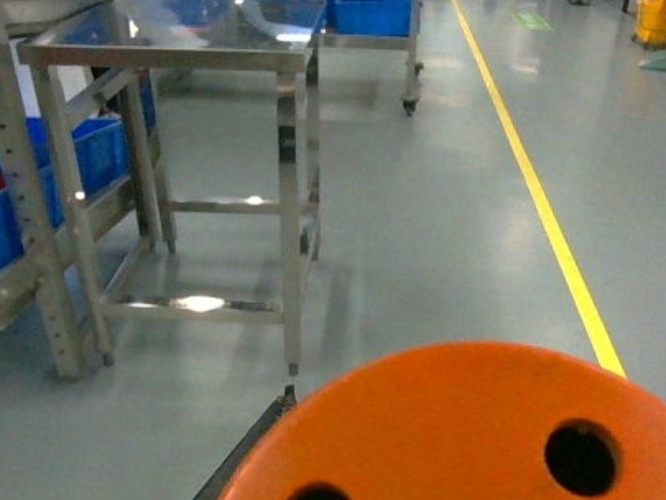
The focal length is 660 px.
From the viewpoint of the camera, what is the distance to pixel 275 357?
1.729m

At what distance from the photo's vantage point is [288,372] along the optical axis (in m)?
1.678

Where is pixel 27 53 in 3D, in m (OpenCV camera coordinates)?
(-0.582, -0.374, 1.286)

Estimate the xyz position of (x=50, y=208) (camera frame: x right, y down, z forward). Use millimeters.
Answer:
(-677, -99, 1606)

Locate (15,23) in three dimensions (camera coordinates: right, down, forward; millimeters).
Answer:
(-612, -437, 1304)

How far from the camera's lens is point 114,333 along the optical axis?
182.0cm

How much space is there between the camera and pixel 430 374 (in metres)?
0.083

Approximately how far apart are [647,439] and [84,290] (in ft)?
5.326

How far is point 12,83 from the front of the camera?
1.278 m

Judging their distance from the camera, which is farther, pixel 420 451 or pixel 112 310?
pixel 112 310

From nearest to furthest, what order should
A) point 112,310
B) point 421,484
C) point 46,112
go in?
point 421,484
point 46,112
point 112,310

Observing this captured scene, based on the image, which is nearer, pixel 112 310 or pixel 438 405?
pixel 438 405

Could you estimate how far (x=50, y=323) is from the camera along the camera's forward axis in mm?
1528

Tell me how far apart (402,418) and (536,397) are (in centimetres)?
1.7

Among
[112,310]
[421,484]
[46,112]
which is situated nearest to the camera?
[421,484]

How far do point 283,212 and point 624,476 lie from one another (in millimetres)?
1366

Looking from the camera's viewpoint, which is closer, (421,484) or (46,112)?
(421,484)

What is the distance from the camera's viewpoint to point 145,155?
2.003 m

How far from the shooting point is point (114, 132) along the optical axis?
207.2 cm

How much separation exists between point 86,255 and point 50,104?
363 millimetres

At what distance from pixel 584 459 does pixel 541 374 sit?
12 mm

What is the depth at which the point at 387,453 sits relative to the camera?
7.8cm

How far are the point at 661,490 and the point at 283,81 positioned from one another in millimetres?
1273
